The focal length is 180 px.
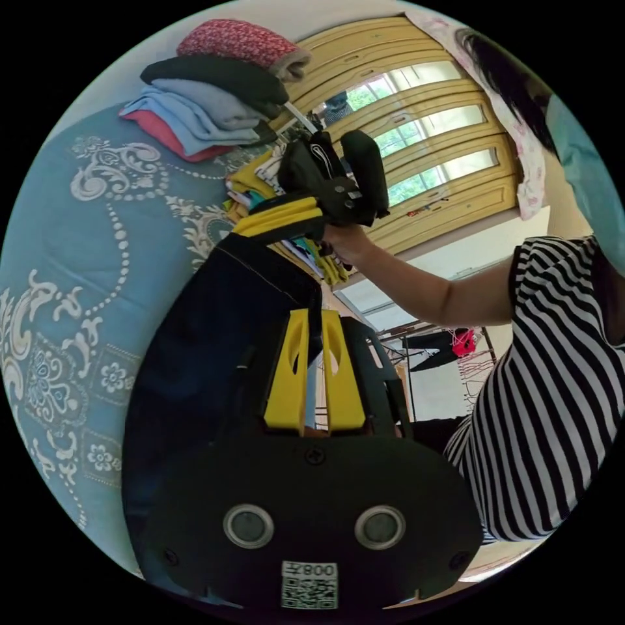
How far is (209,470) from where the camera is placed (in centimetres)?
4.0

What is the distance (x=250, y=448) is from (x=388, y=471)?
0.142ft

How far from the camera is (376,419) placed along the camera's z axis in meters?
0.062

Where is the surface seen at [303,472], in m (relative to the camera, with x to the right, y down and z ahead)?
(-0.003, 0.045, 0.043)

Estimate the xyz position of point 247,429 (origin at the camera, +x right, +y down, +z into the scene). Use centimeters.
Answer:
(-2.5, 4.1, 5.8)

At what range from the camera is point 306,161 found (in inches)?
16.34

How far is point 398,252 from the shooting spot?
177.6 centimetres

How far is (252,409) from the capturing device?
0.065 meters

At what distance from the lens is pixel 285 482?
0.040 metres

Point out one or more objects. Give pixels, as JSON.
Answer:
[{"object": "dark blue jeans", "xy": [215, 338]}]

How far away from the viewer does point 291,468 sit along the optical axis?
1.73 inches

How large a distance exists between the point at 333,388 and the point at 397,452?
3.7 centimetres

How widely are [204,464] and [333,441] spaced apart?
0.043 meters

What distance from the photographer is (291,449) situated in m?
0.049
